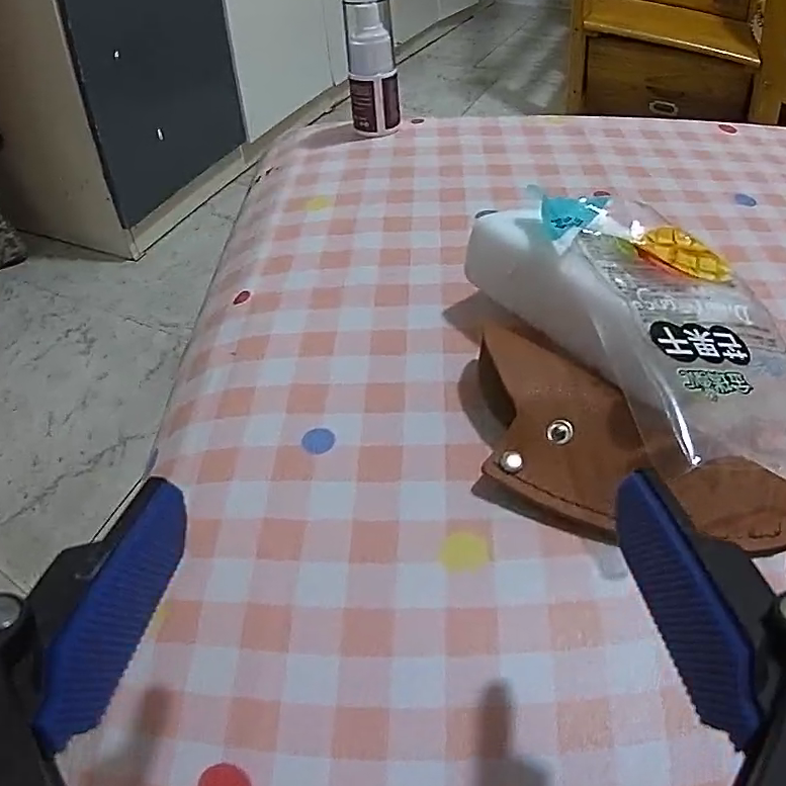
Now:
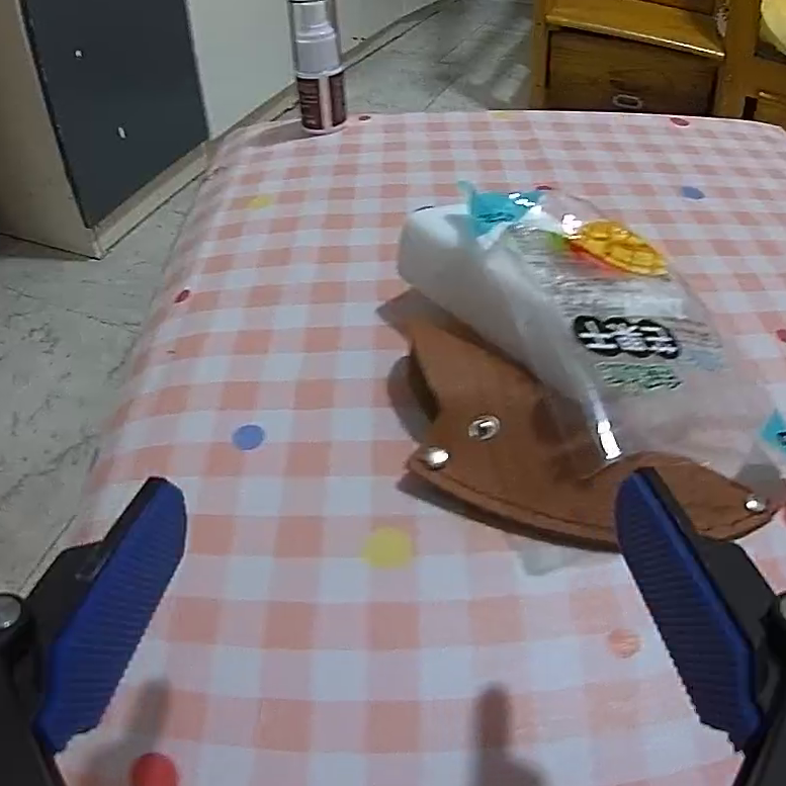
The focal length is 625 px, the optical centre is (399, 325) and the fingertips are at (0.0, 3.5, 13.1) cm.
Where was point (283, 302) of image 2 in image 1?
[347, 304]
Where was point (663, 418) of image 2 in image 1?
[736, 423]
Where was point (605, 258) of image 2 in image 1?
[672, 264]
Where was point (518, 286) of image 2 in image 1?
[594, 291]
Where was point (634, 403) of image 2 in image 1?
[710, 408]
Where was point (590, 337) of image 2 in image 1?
[668, 342]
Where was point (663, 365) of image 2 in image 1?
[735, 371]
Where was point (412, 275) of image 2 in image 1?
[480, 279]
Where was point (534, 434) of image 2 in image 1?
[610, 438]
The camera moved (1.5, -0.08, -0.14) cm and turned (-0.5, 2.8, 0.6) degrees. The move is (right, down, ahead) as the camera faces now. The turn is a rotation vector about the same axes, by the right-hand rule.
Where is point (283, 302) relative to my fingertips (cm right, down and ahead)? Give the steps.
Match in image 1: (347, 304)
Lens distortion: small
Without the rotation = (347, 304) rotated by (0.5, -2.8, -0.6) degrees = (316, 299)
Disparity in x = 316 - 283 = 33 px
Pixels from centre = 316 - 399 = -83 px
Depth = (focal length * move right - pixels from centre * move ahead) / disparity = (625 * 1.5 - (-83) * (-0.14)) / 33 = (937.5 - 11.62) / 33 = 925.88 / 33 = 28.1 cm
Right of the camera = (x - centre x) * depth / focal length = (283 - 399) * 28.1 / 625 = -5.2 cm
Down from the camera = (y - centre y) * depth / focal length = (302 - 325) * 28.1 / 625 = -1.0 cm
From the fingertips = (right, down, depth) - fingertips = (-5.2, -1.0, 28.1) - (0.0, 3.5, 13.1) = (-5.2, -4.5, 15.0) cm
Between the fingers? no
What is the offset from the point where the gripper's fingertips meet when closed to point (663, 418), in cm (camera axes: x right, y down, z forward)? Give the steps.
Match in image 1: (736, 423)
Lens distortion: too large to triangulate
Depth by eye ~ 16.7 cm
Right of the camera ~ 7.6 cm
Down from the camera ~ 2.7 cm
From the fingertips = (right, down, depth) - fingertips = (7.6, 2.7, 16.7) - (0.0, 3.5, 13.1) = (7.6, -0.8, 3.6) cm
Between the fingers? no
